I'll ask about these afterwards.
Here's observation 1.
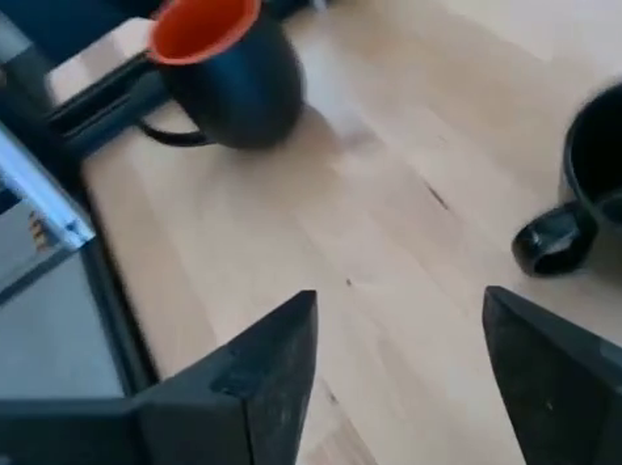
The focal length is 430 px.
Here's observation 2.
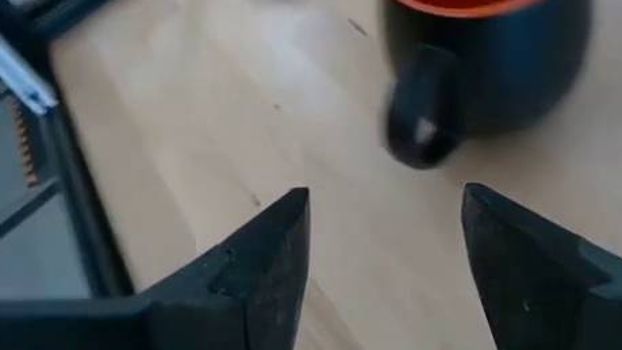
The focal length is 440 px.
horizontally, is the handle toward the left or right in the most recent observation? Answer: right
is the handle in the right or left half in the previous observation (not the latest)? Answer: right
